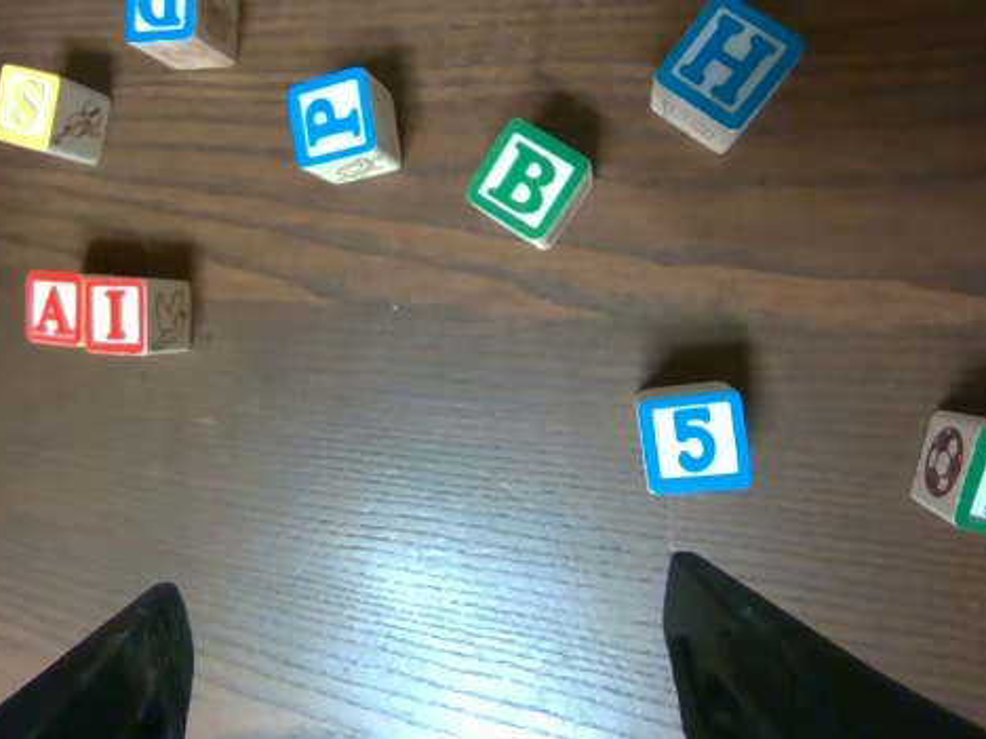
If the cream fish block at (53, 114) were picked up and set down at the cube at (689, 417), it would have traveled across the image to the right.
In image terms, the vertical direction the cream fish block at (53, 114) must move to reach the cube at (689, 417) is down.
